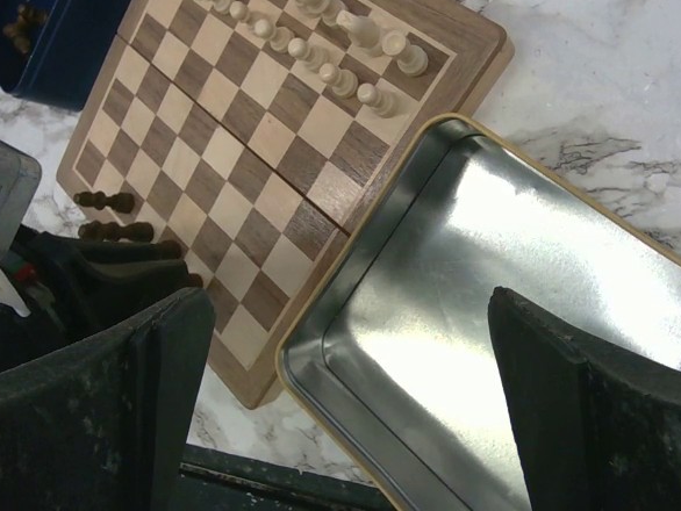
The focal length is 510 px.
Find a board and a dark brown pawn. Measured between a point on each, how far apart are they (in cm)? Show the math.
Board: pixel (255, 159), depth ≈ 34.2 cm
Dark brown pawn: pixel (93, 200), depth ≈ 37.4 cm
Offset in the image plane ≈ 13.0 cm
Depth offset = 37.4 − 34.2 = 3.2 cm
Straight-line distance = √(offset in the image plane² + depth offset²) = √(13.0² + 3.2²) = 13.4 cm
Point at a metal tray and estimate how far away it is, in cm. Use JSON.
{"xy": [477, 225], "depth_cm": 29.4}
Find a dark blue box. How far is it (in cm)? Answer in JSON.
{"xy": [49, 78], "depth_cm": 42.9}
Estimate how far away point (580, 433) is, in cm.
8.6
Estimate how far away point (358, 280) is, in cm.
32.5
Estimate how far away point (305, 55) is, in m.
0.304
